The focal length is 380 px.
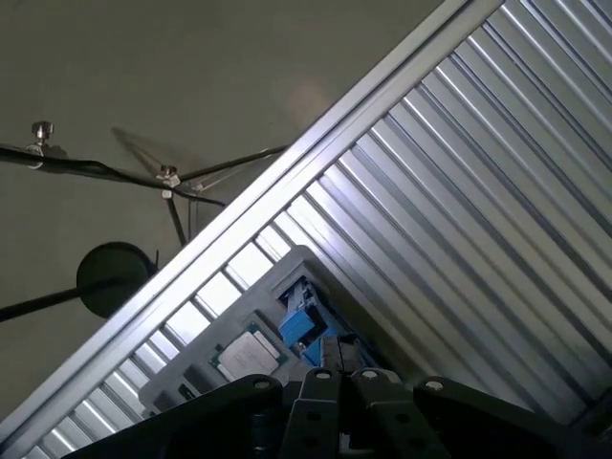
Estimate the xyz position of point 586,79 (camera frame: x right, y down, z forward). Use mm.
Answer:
(251, -137, 334)

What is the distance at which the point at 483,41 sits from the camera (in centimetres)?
33.3

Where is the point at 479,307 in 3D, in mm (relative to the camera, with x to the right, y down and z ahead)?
(157, 69, 341)

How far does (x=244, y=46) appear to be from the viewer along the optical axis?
1.134m

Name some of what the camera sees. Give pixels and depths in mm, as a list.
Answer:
- blue bracket (301, 325): 180 mm

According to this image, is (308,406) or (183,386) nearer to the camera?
(308,406)

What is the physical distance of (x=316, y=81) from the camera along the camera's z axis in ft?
3.732

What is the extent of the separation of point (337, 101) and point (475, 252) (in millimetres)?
186

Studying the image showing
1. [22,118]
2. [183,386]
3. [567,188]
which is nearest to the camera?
[183,386]

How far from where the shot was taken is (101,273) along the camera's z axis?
1.137 m

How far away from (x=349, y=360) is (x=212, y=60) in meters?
1.189

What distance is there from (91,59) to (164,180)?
25.00 inches

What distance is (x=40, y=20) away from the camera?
1.123 meters

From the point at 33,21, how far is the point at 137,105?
397 mm

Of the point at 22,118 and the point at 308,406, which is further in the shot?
the point at 22,118

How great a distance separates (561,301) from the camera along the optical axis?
0.340 m

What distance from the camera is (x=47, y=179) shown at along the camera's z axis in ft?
3.746

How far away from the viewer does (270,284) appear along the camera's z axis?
1.092ft
